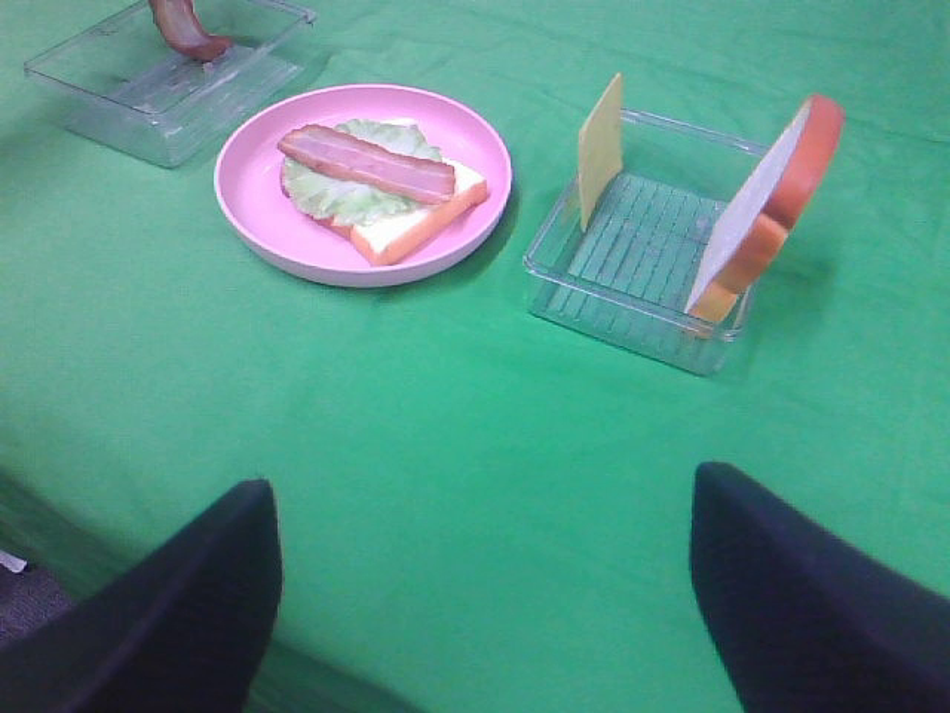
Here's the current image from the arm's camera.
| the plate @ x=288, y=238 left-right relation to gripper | left |
